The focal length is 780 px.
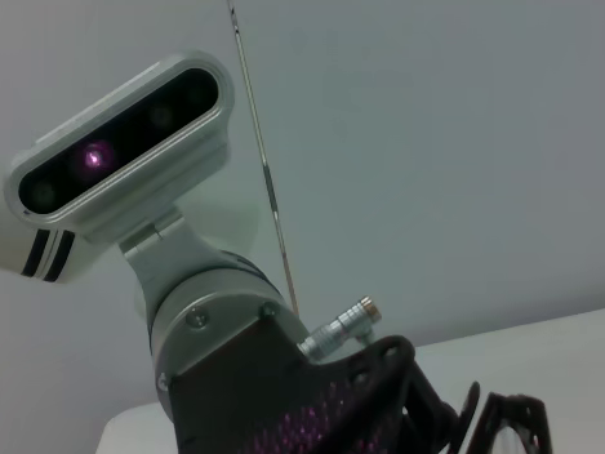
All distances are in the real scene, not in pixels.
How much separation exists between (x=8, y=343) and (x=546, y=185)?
20.59 inches

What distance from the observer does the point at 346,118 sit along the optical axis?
2.272 feet

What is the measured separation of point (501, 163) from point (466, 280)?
0.119 meters

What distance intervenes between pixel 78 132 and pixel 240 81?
1.596ft

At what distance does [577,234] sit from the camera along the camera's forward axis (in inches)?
29.98

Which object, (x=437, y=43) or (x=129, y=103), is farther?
(x=437, y=43)

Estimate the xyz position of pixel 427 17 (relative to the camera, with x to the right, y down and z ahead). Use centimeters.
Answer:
(10.7, -17.9, 67.3)

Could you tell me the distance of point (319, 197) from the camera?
71.4 cm

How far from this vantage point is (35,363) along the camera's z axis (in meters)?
0.732

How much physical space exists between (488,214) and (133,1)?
0.372 metres

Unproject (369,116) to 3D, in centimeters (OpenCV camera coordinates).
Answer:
(5.9, -9.8, 69.5)

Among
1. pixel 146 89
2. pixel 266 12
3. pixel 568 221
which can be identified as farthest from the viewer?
pixel 568 221

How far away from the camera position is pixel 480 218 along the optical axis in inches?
29.27

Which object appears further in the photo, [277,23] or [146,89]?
[277,23]

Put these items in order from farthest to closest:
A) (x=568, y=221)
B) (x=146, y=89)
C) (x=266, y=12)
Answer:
(x=568, y=221) → (x=266, y=12) → (x=146, y=89)

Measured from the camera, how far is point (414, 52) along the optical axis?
0.681 m

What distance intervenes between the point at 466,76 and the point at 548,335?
0.262 metres

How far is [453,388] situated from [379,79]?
0.278m

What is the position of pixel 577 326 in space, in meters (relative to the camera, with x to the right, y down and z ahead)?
(0.266, 0.097, 0.767)

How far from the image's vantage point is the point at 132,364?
2.436 feet

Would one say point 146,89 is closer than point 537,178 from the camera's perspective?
Yes

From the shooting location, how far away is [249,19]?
0.654 m

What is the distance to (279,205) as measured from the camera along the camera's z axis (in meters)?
0.712
